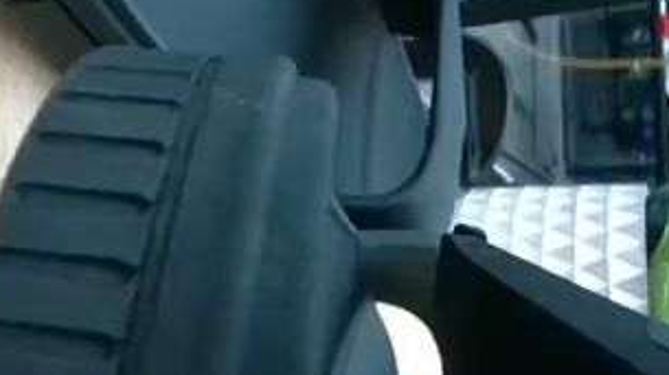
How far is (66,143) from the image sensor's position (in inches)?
3.09

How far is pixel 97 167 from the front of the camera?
78 millimetres

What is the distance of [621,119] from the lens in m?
4.470

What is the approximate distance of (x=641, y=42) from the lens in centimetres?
426.6

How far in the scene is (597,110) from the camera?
4629 mm

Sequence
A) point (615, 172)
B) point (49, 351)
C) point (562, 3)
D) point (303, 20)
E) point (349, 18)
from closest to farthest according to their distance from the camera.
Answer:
point (49, 351) < point (303, 20) < point (349, 18) < point (562, 3) < point (615, 172)

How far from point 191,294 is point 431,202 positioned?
0.116 metres

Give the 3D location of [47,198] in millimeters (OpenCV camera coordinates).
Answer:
(-32, 1, 75)

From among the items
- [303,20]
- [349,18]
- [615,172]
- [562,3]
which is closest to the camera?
[303,20]

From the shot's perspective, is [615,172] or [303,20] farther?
[615,172]

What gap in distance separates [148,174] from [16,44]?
0.076 m

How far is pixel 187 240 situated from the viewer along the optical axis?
7.7 centimetres

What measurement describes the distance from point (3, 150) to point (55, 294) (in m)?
0.074

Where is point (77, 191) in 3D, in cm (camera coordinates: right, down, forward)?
(-2.9, 0.1, 7.6)

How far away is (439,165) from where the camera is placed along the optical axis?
0.607 feet

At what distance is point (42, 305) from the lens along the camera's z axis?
7.0cm

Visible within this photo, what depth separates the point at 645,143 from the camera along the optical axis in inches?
176.00

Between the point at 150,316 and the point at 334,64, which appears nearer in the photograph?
the point at 150,316

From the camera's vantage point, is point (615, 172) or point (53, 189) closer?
point (53, 189)

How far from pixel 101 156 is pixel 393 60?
0.182 meters

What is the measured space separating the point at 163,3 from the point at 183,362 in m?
0.080

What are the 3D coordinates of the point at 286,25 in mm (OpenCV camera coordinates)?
(-13, -41, 179)

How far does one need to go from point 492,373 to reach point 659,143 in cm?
450.6
